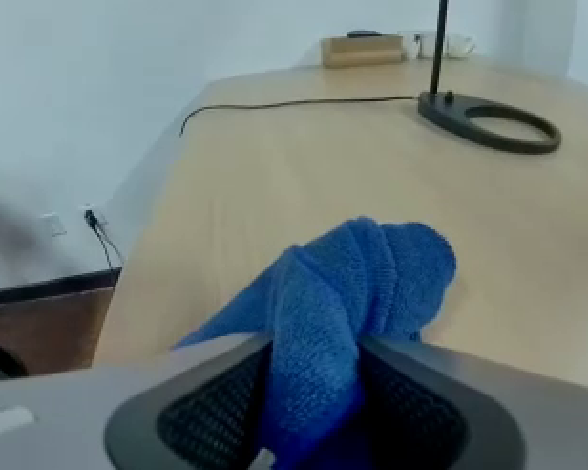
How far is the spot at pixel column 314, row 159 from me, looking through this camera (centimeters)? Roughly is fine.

31 centimeters.

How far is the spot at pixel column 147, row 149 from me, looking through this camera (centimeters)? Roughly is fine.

91 centimeters.

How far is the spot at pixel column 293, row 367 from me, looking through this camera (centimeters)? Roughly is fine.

9 centimeters.

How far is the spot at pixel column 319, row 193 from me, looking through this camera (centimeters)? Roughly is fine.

25 centimeters.

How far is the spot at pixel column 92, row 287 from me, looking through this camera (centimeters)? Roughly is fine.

120 centimeters.

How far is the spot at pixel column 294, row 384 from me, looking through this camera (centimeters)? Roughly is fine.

9 centimeters.

